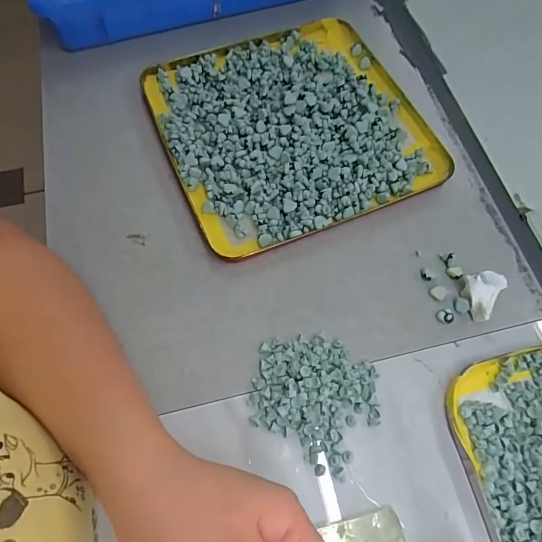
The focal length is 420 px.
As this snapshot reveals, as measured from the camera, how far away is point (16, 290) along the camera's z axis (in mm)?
266

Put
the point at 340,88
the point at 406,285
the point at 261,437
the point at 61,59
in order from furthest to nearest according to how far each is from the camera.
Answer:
1. the point at 61,59
2. the point at 340,88
3. the point at 406,285
4. the point at 261,437

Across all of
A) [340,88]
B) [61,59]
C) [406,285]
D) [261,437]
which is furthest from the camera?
[61,59]

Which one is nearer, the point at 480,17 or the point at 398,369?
the point at 398,369

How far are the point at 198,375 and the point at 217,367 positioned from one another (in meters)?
0.015

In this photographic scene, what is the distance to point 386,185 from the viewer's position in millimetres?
379

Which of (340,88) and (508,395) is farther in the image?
(340,88)

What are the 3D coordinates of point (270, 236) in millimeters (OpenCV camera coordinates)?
(0, -29, 357)

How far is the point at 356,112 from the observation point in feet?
1.339

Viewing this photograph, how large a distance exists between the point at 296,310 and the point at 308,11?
1.291 ft

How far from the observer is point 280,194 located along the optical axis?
1.225 ft

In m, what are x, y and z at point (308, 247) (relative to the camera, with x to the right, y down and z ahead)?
(0.032, -0.020, 0.368)

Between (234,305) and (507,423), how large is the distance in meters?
0.219

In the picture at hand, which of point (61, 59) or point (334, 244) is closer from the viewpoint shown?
point (334, 244)

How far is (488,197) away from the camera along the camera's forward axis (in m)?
0.392

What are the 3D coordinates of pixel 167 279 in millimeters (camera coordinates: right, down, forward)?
(-87, 7, 354)

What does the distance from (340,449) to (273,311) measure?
0.369ft

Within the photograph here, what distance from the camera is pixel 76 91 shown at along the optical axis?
461 millimetres

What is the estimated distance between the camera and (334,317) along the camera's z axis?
341 mm

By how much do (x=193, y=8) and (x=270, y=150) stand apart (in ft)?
0.794

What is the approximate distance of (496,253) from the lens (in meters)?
0.366

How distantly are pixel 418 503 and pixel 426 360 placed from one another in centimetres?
10.0

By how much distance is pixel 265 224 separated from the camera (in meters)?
0.361
